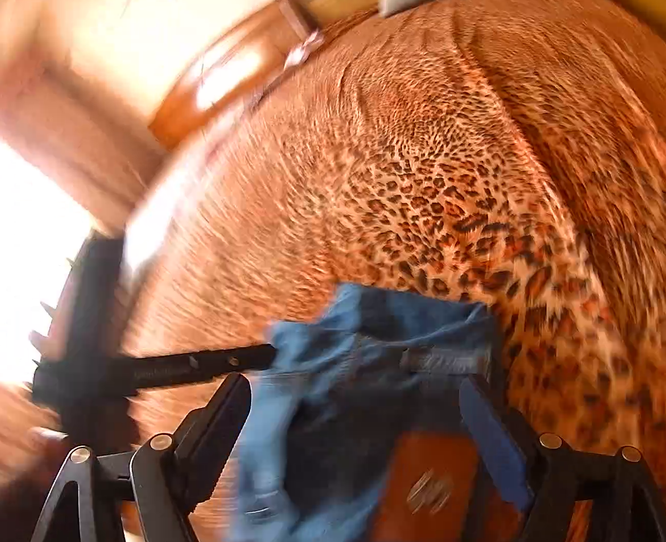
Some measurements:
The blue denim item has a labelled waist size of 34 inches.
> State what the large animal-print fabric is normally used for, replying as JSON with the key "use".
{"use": "covering a bed"}
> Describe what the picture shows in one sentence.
A gripper is over a folded blue denim item with a brown patch, lying on a leopard-print cover, with a blurry black device at the left.
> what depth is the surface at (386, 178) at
15.0 inches.
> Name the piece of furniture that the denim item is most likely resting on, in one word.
Bed
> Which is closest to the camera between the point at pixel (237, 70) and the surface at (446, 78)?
The surface at (446, 78).
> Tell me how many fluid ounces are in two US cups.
16 fluid ounces
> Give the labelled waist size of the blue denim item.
34 inches
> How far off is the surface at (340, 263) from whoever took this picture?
14.0 inches.
